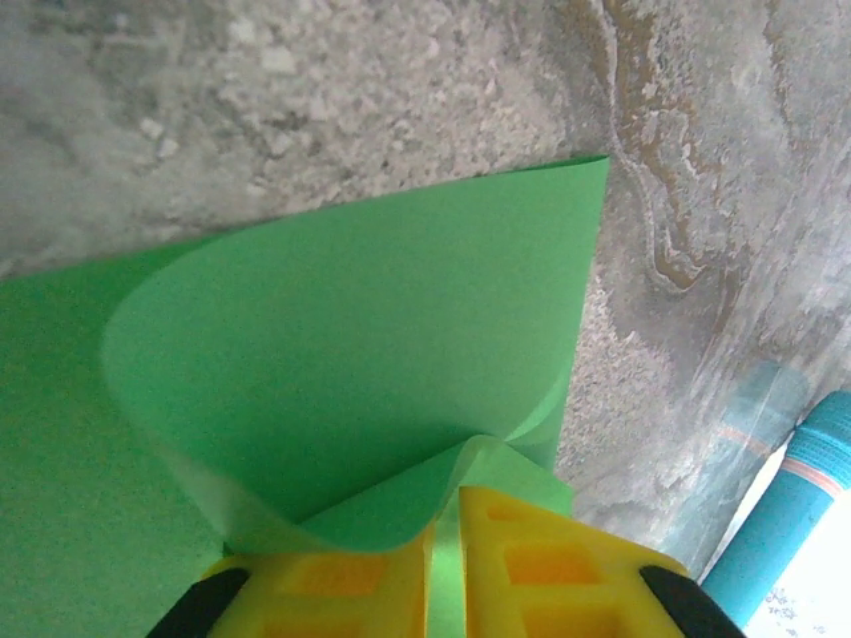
gripper line to the green sheet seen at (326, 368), vertical (wrist cam) (mm; positive means down) = -38
sideways alignment to the green sheet (mm; positive means right) = -14
the green sheet distance from lens (mm) = 66
